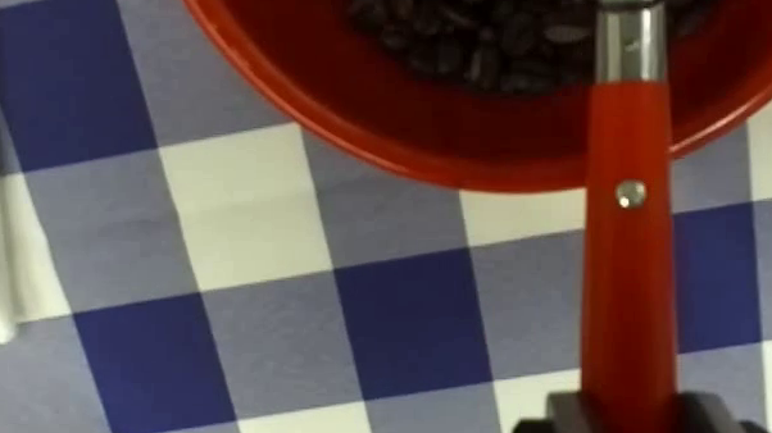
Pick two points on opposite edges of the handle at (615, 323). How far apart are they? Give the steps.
True size ~ 1.6 cm
Endpoints: (582, 324), (674, 323)
Size in the image = sqrt((674 - 582)**2 + (324 - 323)**2) = 92 px
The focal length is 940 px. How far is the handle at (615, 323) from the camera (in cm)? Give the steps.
Depth = focal length * true size / size in the image = 940 * 1.6 / 92 = 16.3 cm
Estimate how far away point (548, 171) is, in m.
0.208
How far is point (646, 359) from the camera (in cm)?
16.0
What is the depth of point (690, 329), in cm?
27.8
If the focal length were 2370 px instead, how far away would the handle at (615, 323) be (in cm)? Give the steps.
Depth = focal length * true size / size in the image = 2370 * 1.6 / 92 = 41.2 cm
